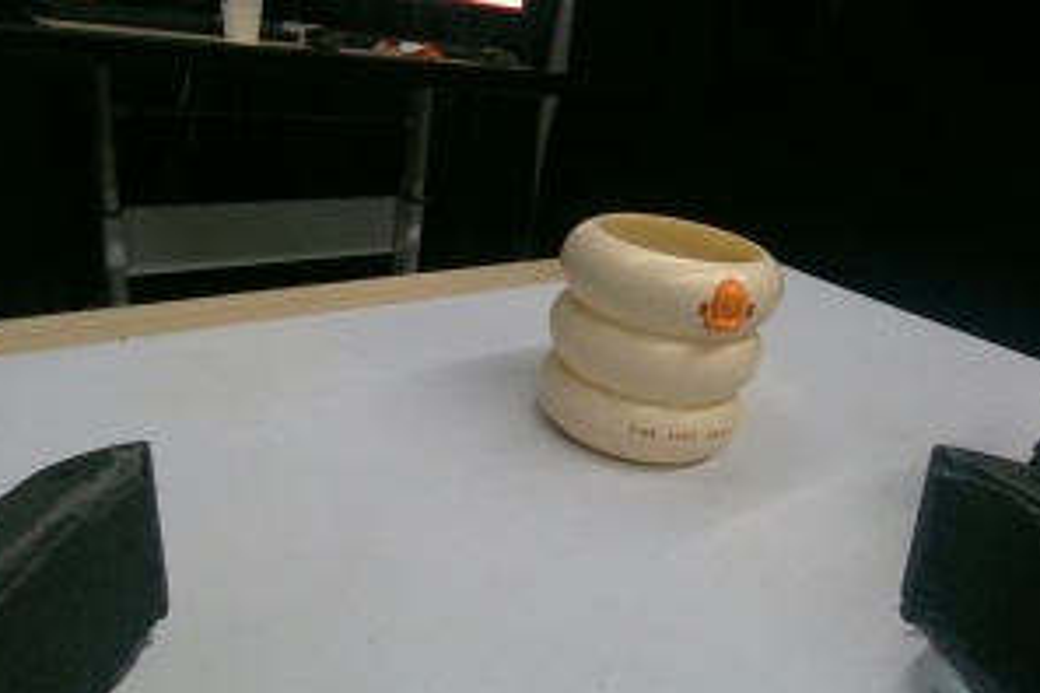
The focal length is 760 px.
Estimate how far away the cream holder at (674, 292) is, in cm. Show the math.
True size ~ 9.8 cm
Edge pixels: (550, 313), (757, 365)
Size in the image = sqrt((757 - 550)**2 + (365 - 313)**2) = 213 px
Depth = focal length * true size / size in the image = 760 * 9.8 / 213 = 35.0 cm
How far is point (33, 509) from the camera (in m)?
0.07
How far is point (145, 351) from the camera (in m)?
0.40
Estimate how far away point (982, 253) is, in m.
1.23
